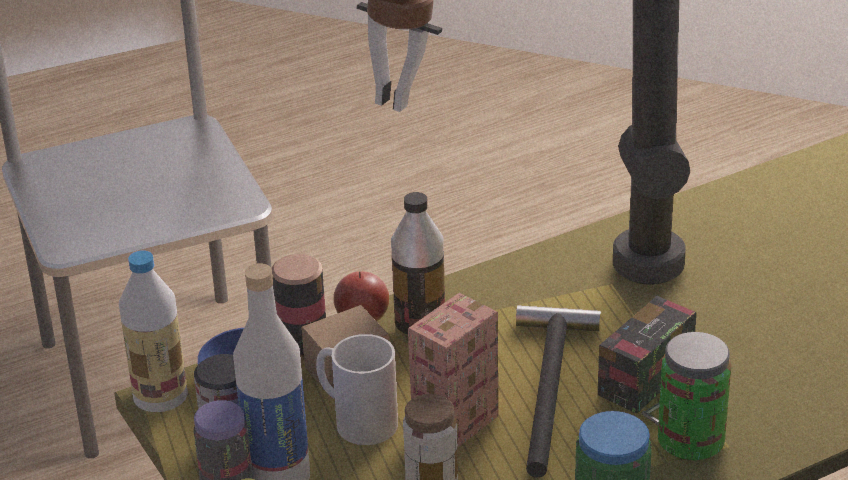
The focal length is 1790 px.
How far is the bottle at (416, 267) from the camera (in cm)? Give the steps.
Physical span ≈ 6.5 cm
Endpoints: (392, 268), (443, 267)
Span in pixels = sqrt((443 - 392)^2 + (268 - 267)^2) = 51 px
Distance from the camera = focal length * physical span / span in pixels = 1790 * 6.5 / 51 = 228.1 cm
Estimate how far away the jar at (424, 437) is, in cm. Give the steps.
Physical span ≈ 6.0 cm
Endpoints: (404, 438), (456, 436)
Span in pixels = sqrt((456 - 404)^2 + (438 - 436)^2) = 52 px
Distance from the camera = focal length * physical span / span in pixels = 1790 * 6.0 / 52 = 206.5 cm
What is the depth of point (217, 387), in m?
2.107
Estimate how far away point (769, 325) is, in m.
2.370
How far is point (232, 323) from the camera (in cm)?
382.2
